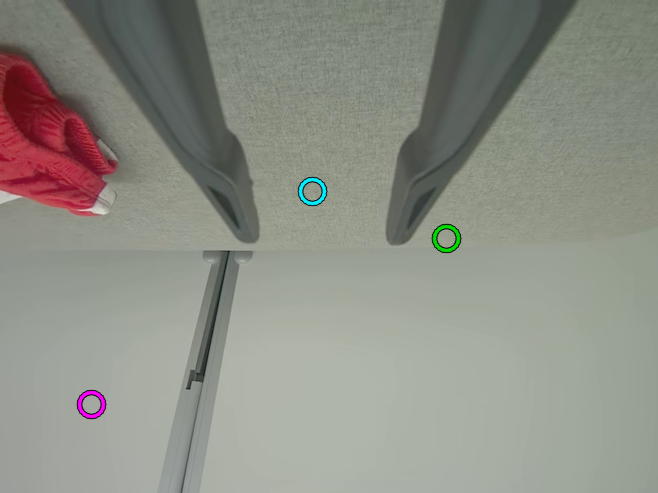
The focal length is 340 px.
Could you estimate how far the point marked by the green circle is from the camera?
0.385 metres

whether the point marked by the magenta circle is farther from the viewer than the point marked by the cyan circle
yep

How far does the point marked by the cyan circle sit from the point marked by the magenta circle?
0.608 metres

